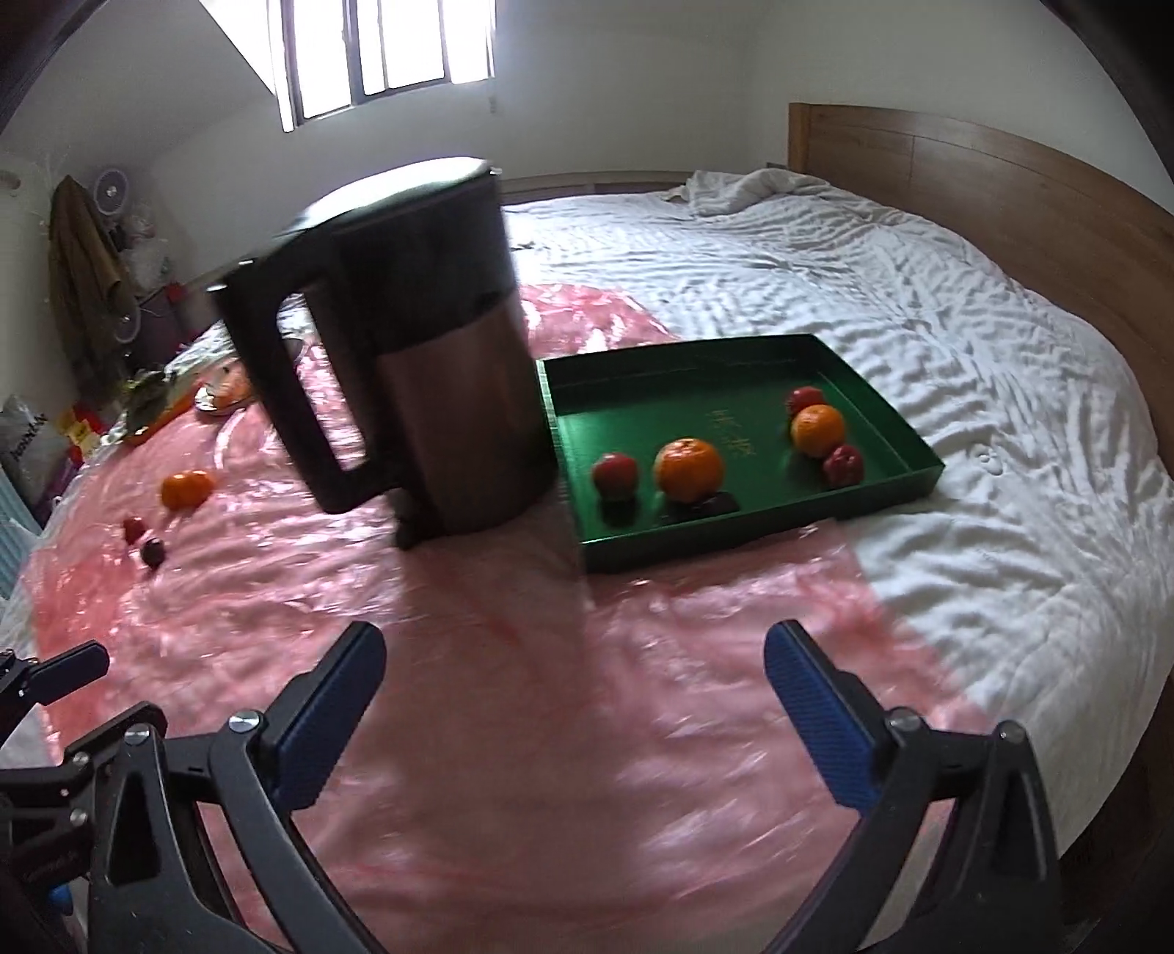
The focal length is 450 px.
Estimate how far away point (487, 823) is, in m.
0.147
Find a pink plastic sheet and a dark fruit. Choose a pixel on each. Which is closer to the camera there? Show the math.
Pink plastic sheet: at (577, 763), depth ≈ 16.7 cm
Dark fruit: at (613, 475), depth ≈ 30.2 cm
Compare the depths: 16.7 < 30.2
Answer: pink plastic sheet
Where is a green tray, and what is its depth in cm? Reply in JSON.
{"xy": [723, 392], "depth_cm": 40.4}
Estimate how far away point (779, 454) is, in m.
0.336
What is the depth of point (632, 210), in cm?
109.8
